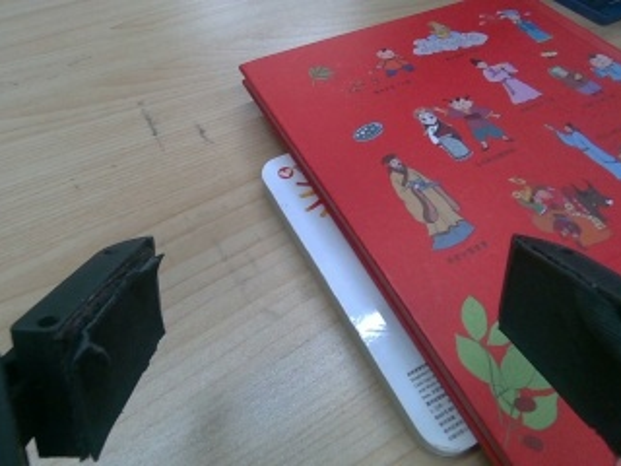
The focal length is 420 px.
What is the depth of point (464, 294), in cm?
13.5
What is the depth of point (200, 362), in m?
0.144
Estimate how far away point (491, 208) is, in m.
0.154
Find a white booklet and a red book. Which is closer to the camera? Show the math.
White booklet: pixel (425, 406), depth: about 12.7 cm
Red book: pixel (474, 127), depth: about 17.8 cm
Depths: 12.7 < 17.8
Answer: white booklet
